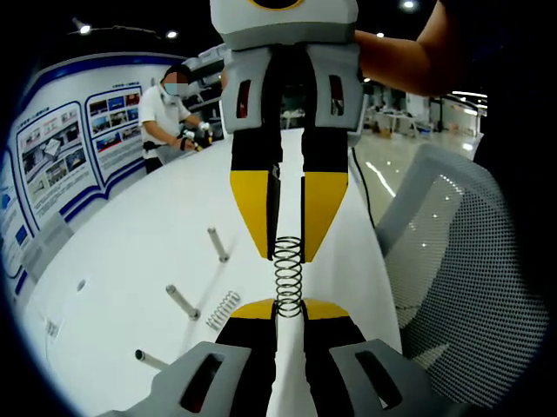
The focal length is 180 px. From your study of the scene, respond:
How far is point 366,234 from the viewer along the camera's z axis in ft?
0.90

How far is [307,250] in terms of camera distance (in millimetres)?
92

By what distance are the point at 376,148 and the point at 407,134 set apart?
7.370ft

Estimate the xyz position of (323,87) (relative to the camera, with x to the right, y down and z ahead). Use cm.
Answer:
(2.0, -6.5, 7.8)

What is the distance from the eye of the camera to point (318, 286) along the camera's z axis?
0.21m

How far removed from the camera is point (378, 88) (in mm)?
4459

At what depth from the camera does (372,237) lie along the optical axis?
267 mm

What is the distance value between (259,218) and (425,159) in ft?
0.78

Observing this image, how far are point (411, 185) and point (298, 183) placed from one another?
294 millimetres

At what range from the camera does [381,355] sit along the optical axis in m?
0.04

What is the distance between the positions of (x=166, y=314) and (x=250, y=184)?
0.22m

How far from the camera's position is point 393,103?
14.508ft

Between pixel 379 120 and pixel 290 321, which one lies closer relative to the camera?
pixel 290 321

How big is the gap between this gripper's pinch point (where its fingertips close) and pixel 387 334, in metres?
0.13

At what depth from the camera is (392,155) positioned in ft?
10.60

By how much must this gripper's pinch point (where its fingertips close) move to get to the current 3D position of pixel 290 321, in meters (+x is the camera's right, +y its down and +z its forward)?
(0.003, 0.058, 0.059)

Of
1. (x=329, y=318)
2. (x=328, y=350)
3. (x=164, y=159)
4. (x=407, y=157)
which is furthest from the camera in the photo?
(x=407, y=157)

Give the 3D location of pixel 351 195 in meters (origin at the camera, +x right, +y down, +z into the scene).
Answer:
(0.147, -0.039, 0.385)

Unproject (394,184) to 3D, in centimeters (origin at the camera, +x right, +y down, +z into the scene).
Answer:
(150.7, -39.5, 217.8)

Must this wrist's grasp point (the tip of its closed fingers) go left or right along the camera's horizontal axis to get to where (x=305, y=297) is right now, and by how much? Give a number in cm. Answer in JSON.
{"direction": "right", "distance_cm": 2.1}

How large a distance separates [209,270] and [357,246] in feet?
0.73

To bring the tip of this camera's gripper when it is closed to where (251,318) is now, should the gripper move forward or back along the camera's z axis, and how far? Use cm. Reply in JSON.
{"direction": "back", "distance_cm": 3.7}

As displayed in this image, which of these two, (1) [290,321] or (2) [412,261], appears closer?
(1) [290,321]

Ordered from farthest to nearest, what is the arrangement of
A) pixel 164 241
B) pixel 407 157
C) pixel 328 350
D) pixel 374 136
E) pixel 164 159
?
1. pixel 374 136
2. pixel 407 157
3. pixel 164 159
4. pixel 164 241
5. pixel 328 350

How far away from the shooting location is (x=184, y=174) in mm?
741

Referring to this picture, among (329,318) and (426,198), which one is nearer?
(329,318)

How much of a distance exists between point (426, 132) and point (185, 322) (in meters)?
6.83
